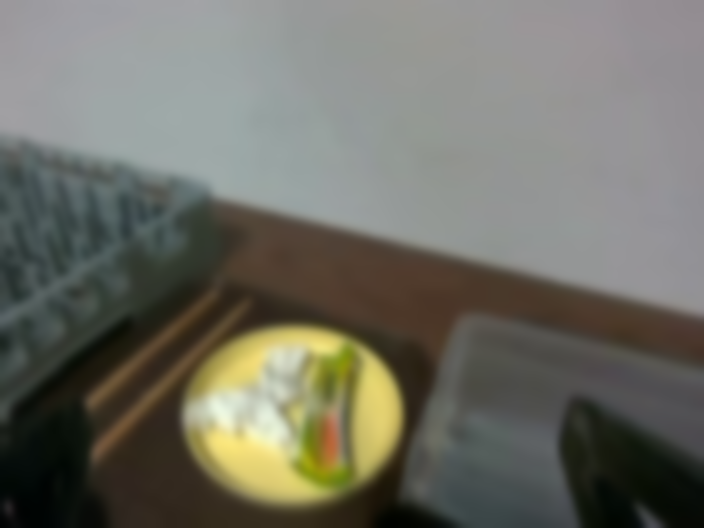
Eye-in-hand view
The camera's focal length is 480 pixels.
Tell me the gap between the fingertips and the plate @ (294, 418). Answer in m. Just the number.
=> 0.328
